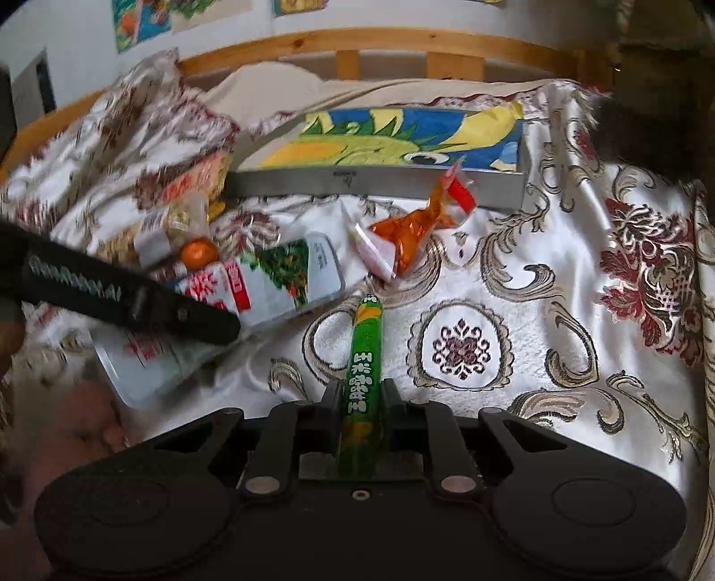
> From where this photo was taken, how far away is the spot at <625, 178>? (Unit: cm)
26.3 centimeters
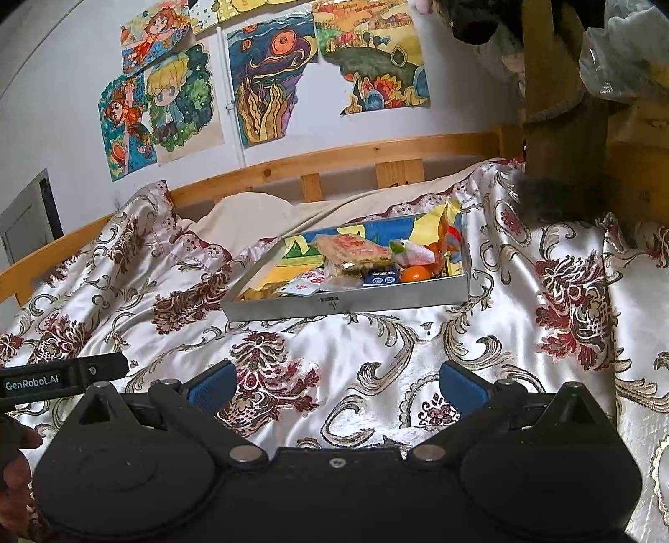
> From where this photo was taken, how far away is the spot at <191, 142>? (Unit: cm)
79.6 centimeters
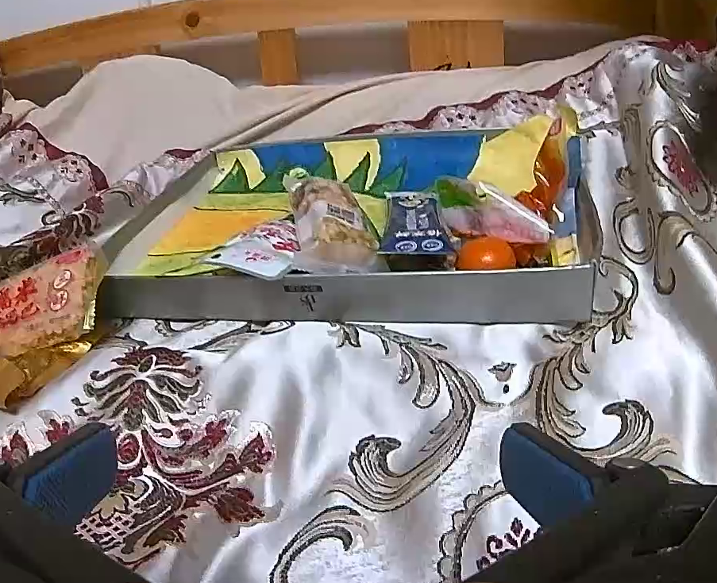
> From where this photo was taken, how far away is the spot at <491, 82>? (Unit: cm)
61.2 centimeters
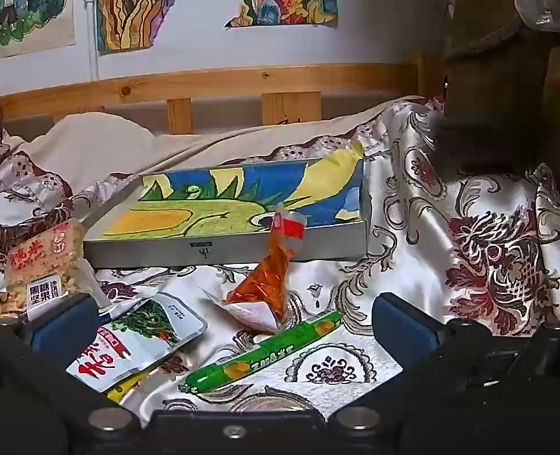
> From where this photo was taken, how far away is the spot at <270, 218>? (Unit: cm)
53.1 centimeters
